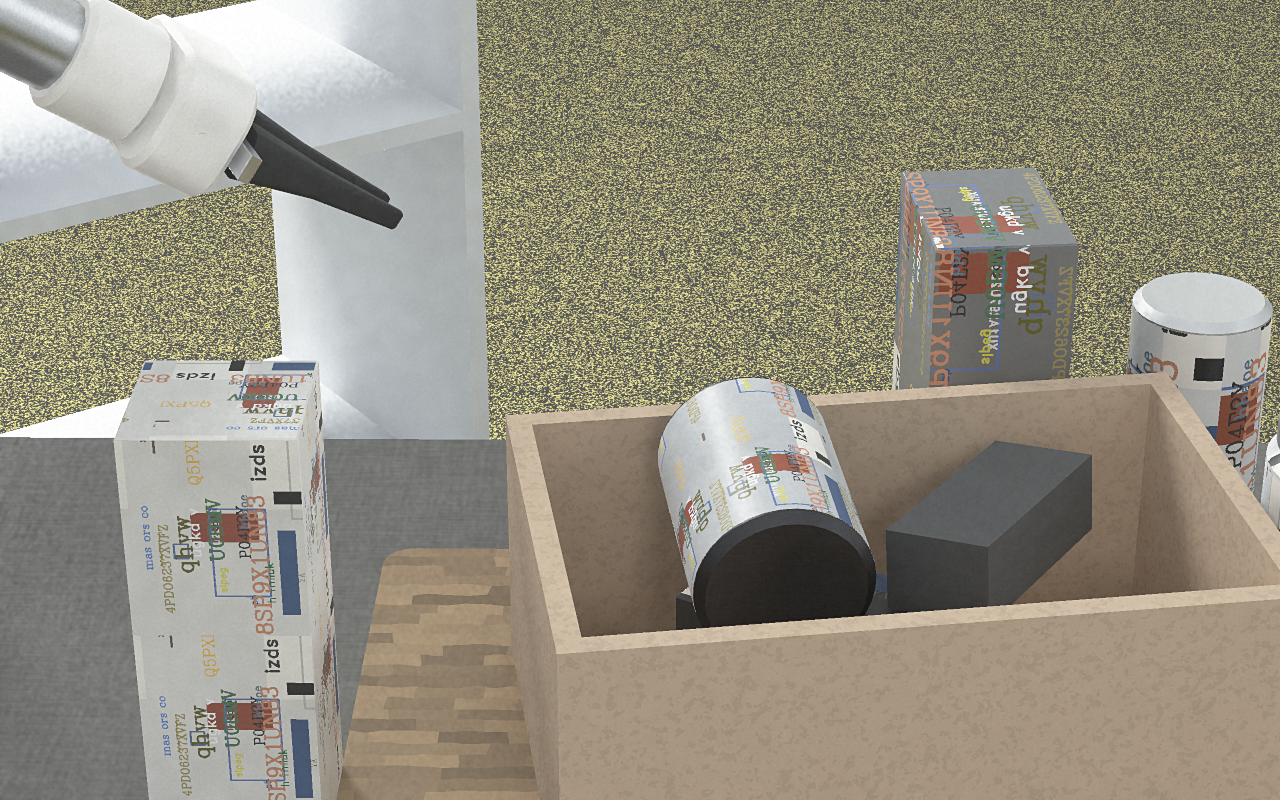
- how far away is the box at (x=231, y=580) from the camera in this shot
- About 1.06 metres from the camera.
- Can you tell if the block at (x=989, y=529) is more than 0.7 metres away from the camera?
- yes
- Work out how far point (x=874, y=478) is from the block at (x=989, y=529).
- The distance is about 0.12 metres.
